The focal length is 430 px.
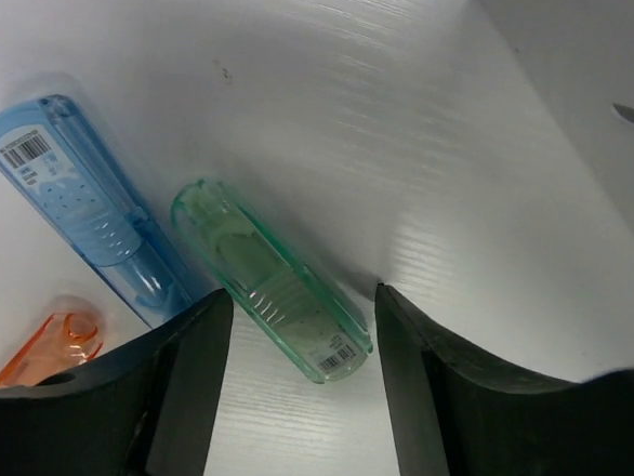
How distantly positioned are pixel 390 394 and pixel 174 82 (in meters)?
0.11

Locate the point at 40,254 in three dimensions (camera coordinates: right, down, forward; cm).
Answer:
(-9.2, 0.6, 14.1)

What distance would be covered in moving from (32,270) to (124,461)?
0.10m

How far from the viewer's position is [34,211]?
134 millimetres

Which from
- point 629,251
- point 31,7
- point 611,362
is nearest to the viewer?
point 31,7

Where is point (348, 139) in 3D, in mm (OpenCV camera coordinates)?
(9, -29, 127)

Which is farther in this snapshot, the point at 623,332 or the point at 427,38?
the point at 623,332

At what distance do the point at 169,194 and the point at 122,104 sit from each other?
1.10 inches

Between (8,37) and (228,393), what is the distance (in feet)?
0.46

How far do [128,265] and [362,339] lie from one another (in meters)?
0.08

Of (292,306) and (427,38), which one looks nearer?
(427,38)

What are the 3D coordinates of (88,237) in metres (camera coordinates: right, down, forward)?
(-0.067, 0.000, 0.125)

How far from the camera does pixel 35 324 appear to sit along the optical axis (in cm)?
15.4

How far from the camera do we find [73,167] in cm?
11.6

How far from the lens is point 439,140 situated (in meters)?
0.13

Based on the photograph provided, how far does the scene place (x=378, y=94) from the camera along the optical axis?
0.12 metres

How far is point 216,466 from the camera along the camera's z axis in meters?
0.20

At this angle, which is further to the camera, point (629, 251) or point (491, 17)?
point (629, 251)

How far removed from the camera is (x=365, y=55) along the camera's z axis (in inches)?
4.58

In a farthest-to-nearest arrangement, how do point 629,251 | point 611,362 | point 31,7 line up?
point 611,362
point 629,251
point 31,7

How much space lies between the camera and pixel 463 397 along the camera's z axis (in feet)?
0.20

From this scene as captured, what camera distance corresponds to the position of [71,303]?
150 millimetres

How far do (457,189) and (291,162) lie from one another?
0.174ft
